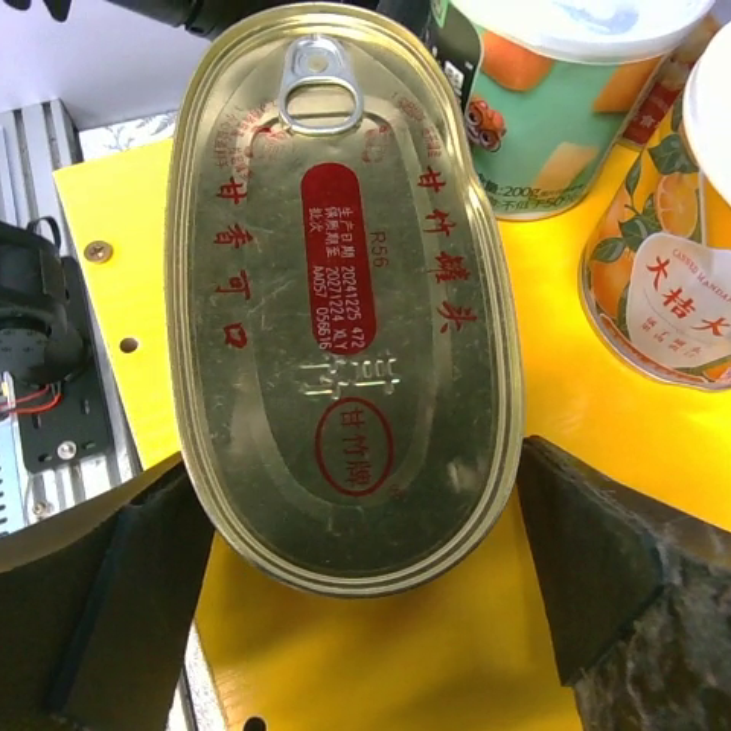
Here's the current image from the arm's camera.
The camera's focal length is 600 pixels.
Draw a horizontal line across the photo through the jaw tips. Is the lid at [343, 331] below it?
no
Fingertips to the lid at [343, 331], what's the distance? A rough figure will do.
about 0.04 m
